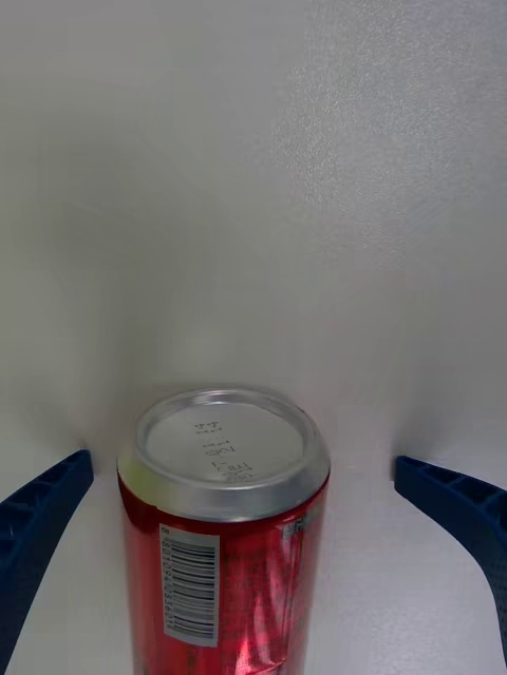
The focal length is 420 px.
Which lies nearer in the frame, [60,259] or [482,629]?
[60,259]

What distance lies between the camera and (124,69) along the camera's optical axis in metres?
0.10

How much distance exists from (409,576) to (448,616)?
24 millimetres

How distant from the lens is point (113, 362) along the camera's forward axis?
0.420 ft

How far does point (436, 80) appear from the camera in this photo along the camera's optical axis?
0.321ft

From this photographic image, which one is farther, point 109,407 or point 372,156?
point 109,407

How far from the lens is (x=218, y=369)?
0.13 meters

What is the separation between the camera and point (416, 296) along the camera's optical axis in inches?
4.51

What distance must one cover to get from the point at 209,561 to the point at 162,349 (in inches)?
2.46

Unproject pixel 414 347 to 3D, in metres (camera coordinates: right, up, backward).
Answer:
(0.047, -0.002, -0.119)

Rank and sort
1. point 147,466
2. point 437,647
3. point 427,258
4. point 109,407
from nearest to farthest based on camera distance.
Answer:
point 147,466 < point 427,258 < point 109,407 < point 437,647

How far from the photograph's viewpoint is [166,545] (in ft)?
0.28

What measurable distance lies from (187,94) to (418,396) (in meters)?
0.10

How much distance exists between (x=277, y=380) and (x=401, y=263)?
0.05 m

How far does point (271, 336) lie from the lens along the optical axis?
0.401 ft

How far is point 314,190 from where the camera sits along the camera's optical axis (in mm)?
108

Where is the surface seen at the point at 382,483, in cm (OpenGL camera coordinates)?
(4.3, -4.7, -13.5)

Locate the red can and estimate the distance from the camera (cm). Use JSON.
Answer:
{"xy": [222, 526], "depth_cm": 8.2}
